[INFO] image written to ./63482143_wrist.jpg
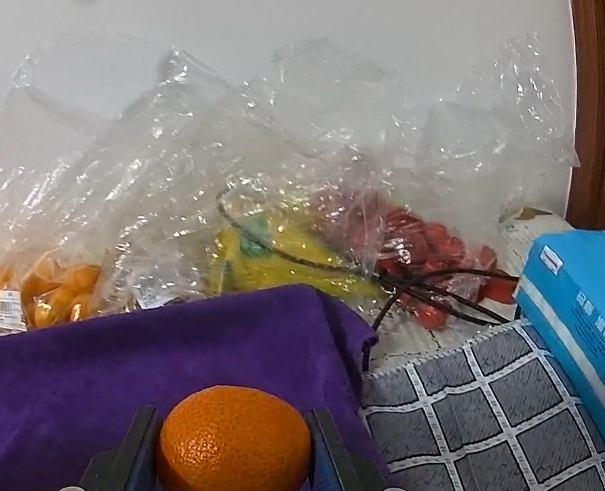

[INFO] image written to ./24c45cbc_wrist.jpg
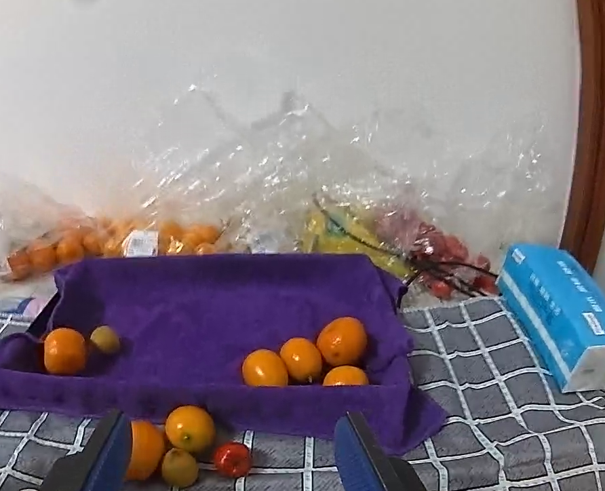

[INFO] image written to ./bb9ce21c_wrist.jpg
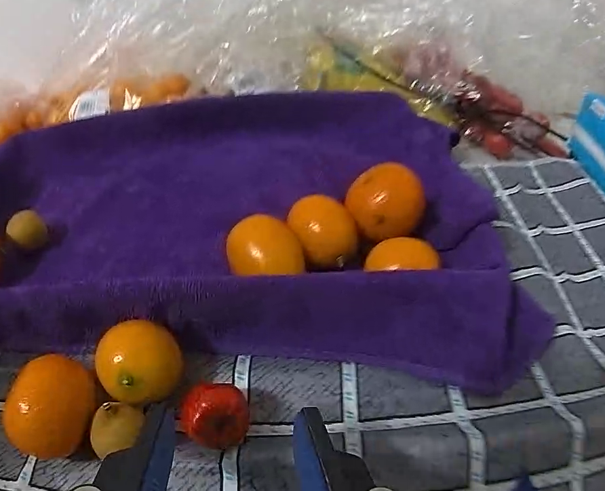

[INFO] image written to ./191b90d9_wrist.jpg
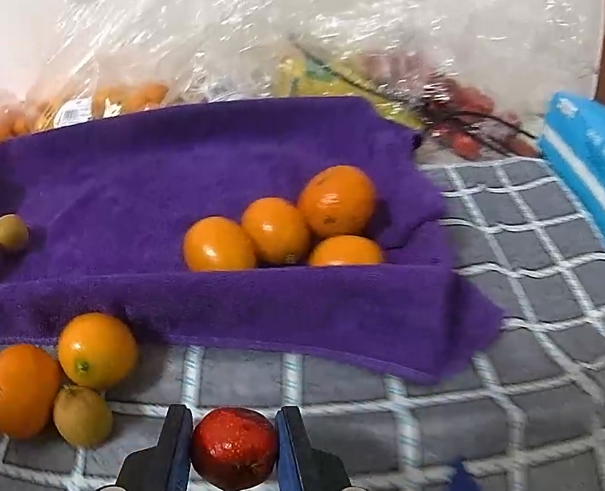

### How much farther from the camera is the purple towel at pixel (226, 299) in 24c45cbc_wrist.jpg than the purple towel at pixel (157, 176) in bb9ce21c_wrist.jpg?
146 mm

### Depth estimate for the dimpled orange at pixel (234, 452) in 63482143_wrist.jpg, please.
86 mm

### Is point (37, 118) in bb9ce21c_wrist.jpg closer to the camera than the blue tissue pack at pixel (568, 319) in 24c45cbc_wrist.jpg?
no

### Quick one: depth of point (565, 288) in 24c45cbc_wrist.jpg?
331 mm

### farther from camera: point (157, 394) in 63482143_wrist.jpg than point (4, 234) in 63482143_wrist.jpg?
no

